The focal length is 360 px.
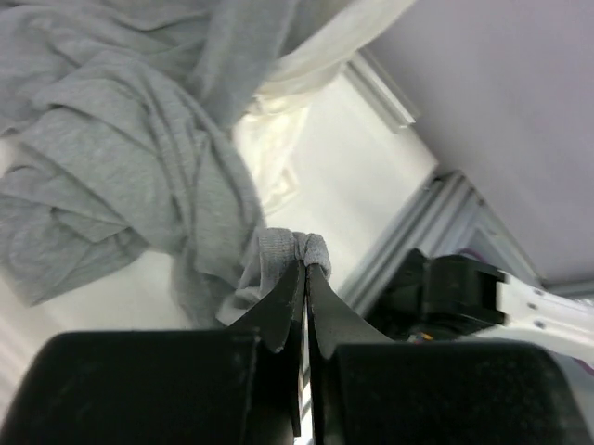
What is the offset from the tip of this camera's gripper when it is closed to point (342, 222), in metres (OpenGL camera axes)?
(0.056, 0.021, -0.353)

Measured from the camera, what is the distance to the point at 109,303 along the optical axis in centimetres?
33.8

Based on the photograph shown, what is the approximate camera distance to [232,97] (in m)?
0.388

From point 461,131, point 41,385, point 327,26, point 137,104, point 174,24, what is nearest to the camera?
point 41,385

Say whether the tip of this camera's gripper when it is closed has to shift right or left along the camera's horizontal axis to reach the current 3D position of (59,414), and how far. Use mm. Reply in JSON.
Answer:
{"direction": "left", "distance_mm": 21}

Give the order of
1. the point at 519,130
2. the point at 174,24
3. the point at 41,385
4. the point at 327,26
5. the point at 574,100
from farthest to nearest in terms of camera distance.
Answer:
the point at 519,130 > the point at 574,100 > the point at 174,24 > the point at 327,26 > the point at 41,385

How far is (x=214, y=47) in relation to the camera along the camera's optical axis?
1.218ft

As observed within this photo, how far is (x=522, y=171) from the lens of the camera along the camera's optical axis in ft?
1.907

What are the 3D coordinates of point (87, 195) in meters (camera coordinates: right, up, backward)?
(-0.195, 0.025, -0.328)

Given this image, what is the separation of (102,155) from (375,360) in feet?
1.172

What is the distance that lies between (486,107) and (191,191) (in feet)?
1.501

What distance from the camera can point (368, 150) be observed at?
0.568 meters

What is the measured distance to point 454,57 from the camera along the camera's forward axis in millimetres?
526

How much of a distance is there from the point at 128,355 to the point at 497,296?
416 mm

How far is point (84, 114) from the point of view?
1.063 ft

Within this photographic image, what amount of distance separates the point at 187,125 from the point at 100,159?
0.298ft

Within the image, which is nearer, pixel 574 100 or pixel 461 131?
pixel 574 100

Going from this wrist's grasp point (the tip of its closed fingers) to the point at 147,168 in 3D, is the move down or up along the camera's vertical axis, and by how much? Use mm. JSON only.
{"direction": "up", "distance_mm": 72}

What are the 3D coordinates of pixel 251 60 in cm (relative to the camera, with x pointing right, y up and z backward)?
(-5.2, 16.6, -36.8)

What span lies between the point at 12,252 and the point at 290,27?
1.047ft

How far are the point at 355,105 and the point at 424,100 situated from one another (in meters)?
0.118

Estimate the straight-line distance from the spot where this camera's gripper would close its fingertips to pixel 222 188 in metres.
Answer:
0.239

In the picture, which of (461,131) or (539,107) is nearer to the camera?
(539,107)

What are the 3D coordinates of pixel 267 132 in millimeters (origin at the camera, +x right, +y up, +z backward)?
(-39, 104, -414)

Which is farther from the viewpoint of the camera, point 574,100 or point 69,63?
point 574,100

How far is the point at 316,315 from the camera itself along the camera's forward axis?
0.089 metres

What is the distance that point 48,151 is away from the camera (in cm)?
30.9
